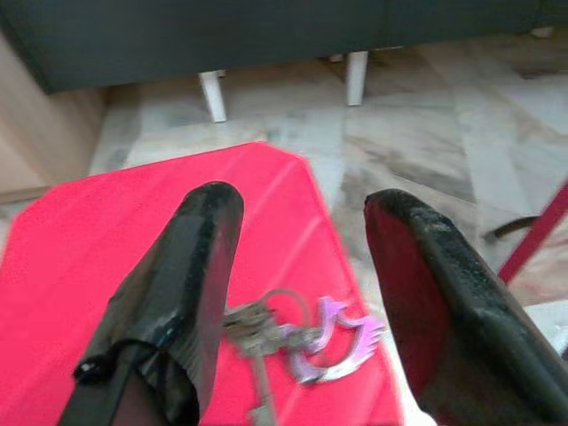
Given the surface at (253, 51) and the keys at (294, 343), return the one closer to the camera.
The keys at (294, 343).
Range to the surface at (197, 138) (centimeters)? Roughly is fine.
105 centimeters.
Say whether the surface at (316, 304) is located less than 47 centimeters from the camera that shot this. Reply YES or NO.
YES.
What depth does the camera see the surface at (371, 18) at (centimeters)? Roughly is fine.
81 centimeters.
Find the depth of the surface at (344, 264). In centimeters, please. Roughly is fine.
25 centimeters.
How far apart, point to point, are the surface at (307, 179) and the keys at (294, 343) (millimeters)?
147 millimeters.
